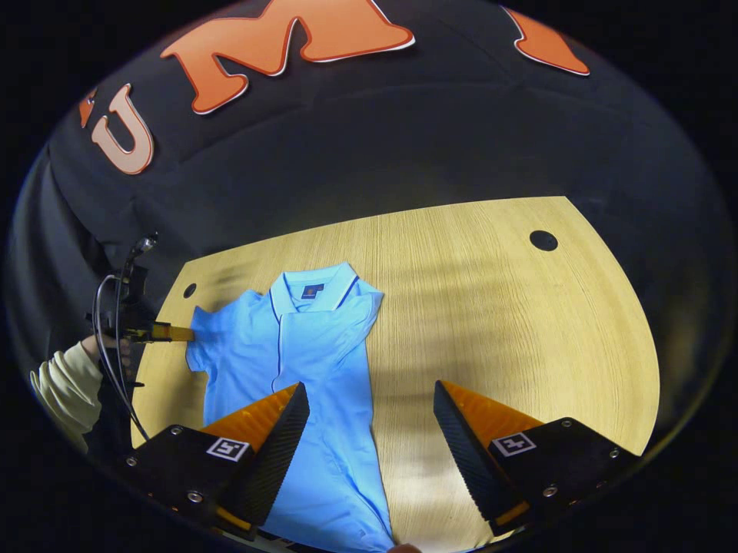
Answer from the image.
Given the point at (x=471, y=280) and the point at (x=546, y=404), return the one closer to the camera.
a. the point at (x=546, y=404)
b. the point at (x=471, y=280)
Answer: a
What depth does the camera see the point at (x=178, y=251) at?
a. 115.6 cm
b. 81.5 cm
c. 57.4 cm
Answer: c
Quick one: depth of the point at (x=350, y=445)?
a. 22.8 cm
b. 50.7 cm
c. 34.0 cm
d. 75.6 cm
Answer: a
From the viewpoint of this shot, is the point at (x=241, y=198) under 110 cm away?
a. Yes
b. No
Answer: a
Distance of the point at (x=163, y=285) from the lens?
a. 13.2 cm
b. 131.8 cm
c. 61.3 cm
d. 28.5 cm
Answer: c
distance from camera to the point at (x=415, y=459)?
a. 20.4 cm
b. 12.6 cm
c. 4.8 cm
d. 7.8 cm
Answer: a
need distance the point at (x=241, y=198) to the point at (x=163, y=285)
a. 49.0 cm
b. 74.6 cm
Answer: a
